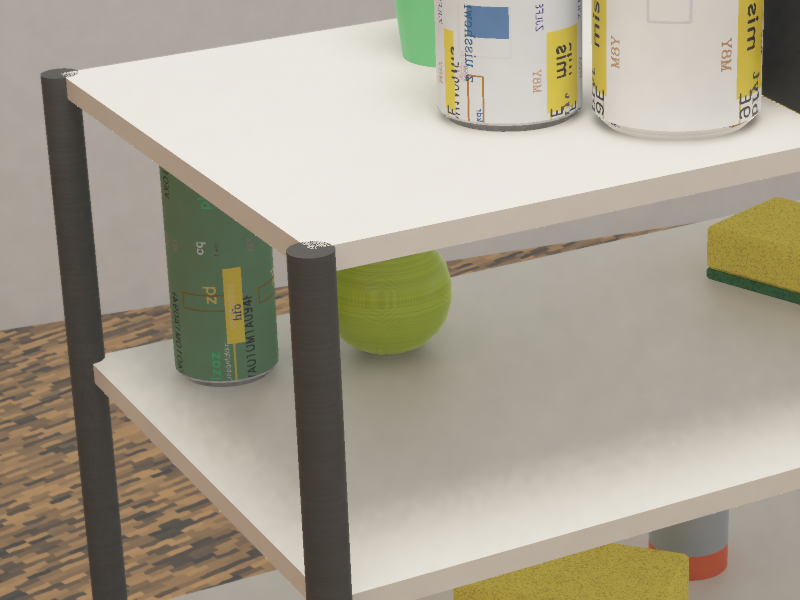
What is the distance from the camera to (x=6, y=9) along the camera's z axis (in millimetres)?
4529

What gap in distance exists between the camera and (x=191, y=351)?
108.8 cm

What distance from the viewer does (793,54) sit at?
967 mm

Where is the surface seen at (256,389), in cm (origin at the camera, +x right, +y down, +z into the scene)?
(-7.2, 4.5, 109.0)

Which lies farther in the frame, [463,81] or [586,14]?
[586,14]

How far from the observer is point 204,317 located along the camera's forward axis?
3.533ft

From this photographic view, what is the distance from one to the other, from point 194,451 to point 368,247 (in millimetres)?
220

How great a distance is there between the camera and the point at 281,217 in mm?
869

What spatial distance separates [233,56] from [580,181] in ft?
0.87

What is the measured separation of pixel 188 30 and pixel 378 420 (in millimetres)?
3704

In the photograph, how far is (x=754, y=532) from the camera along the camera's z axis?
4.117 ft

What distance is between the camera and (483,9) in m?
0.94

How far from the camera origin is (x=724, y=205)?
207.22 inches

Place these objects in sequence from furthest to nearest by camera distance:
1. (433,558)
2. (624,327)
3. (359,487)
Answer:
1. (624,327)
2. (359,487)
3. (433,558)

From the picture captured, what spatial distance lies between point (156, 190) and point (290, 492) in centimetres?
383.7

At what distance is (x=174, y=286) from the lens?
1083 mm

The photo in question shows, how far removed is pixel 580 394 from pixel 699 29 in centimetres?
22.5

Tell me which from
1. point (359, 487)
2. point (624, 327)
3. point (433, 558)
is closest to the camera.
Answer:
point (433, 558)

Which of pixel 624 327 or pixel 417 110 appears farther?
pixel 624 327

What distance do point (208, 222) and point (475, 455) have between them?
0.17 m

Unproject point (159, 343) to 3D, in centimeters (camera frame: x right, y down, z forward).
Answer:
(-12.7, 2.3, 115.0)

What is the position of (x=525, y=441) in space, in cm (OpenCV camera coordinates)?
(5.9, 6.7, 102.4)

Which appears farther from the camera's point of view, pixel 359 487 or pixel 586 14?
pixel 586 14
